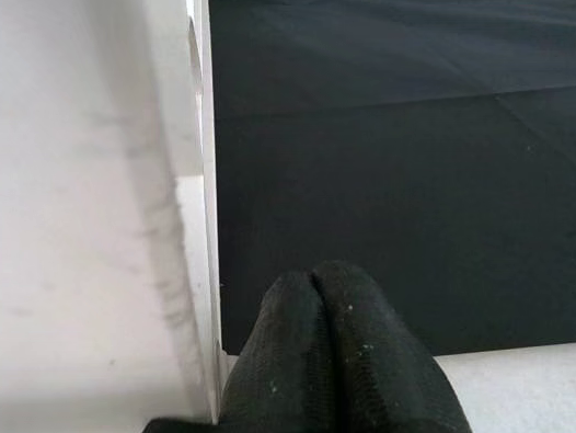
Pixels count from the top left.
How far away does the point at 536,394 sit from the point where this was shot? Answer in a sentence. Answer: The depth of the point at 536,394 is 107 mm.
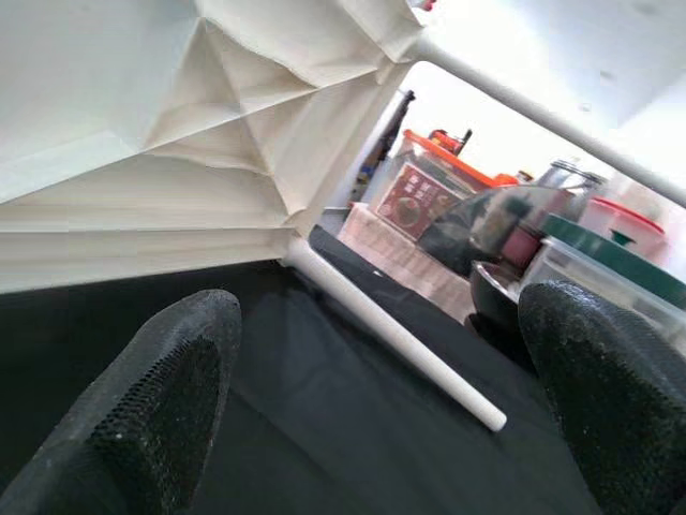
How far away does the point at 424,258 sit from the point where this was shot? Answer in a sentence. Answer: The depth of the point at 424,258 is 1332 mm.
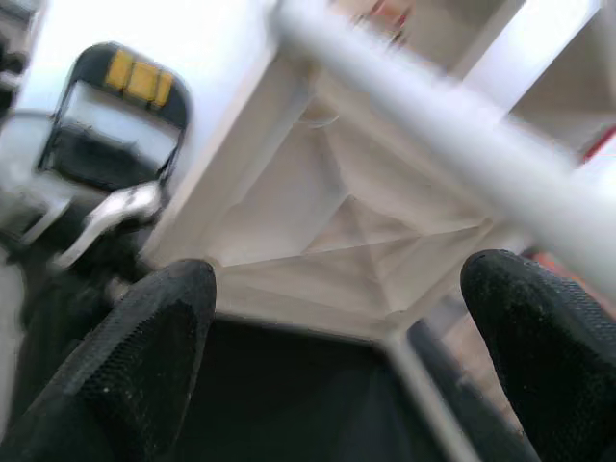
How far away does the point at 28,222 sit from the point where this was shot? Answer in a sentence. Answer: The depth of the point at 28,222 is 322 mm.
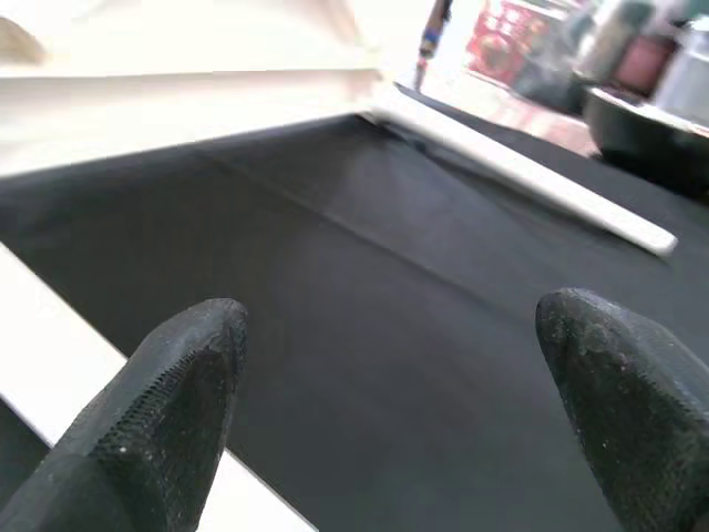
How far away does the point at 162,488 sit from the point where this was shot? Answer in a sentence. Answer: The depth of the point at 162,488 is 64 mm.
